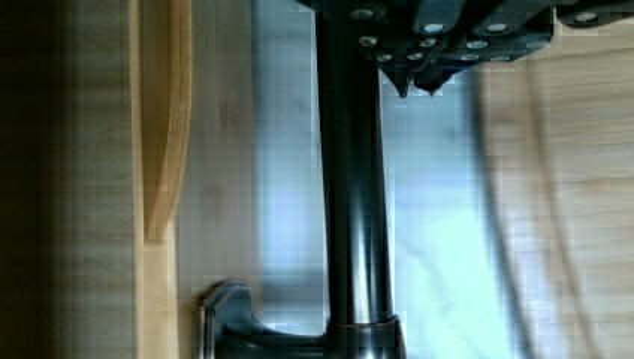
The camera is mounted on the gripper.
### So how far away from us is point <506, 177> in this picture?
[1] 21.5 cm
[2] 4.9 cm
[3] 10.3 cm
[1] 21.5 cm

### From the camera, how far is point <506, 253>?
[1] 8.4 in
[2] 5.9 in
[1] 8.4 in

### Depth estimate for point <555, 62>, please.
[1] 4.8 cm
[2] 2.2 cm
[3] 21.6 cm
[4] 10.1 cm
[3] 21.6 cm

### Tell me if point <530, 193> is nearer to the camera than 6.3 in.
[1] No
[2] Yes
[1] No

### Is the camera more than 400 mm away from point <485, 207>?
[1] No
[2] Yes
[1] No

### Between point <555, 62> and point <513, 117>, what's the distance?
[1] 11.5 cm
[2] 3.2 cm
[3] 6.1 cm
[2] 3.2 cm

